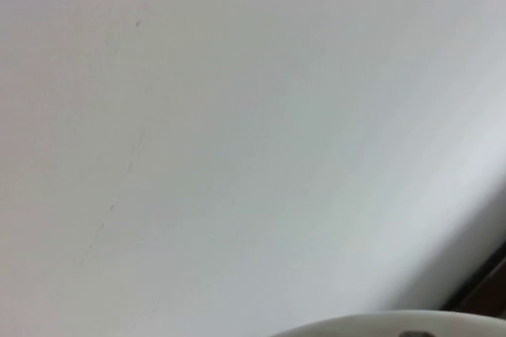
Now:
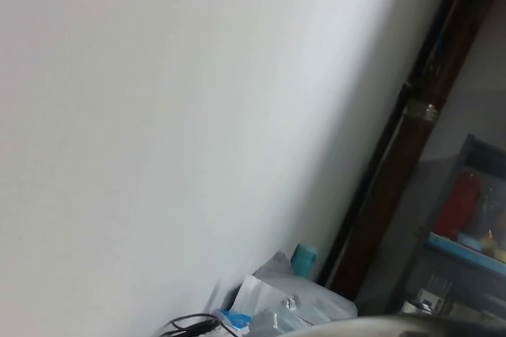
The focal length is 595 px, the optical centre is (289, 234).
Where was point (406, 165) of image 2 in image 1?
out of view
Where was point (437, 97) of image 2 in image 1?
out of view
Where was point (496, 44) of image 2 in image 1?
out of view
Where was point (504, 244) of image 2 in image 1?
out of view
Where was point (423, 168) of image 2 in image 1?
out of view
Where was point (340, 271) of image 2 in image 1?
out of view
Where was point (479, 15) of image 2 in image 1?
out of view
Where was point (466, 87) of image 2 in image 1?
out of view
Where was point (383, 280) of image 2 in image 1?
out of view
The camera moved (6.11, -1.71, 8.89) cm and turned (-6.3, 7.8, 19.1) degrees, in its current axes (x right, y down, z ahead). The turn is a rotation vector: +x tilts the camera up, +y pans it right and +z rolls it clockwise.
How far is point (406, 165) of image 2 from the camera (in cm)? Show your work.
In image 1: out of view, so can't triangulate
Depth ≈ 227.2 cm
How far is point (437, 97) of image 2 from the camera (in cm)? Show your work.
In image 1: out of view, so can't triangulate
Depth ≈ 219.9 cm
